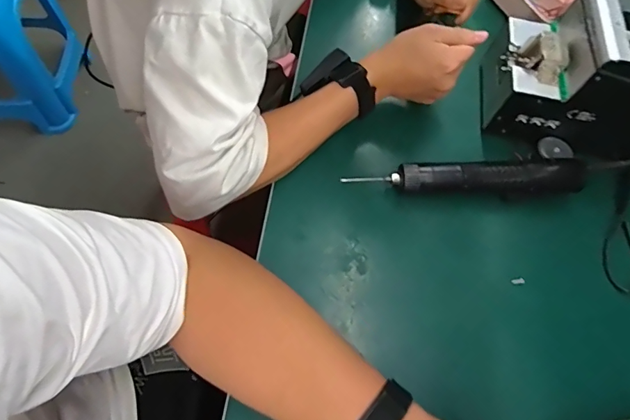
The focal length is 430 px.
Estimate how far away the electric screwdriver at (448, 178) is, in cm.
46.8
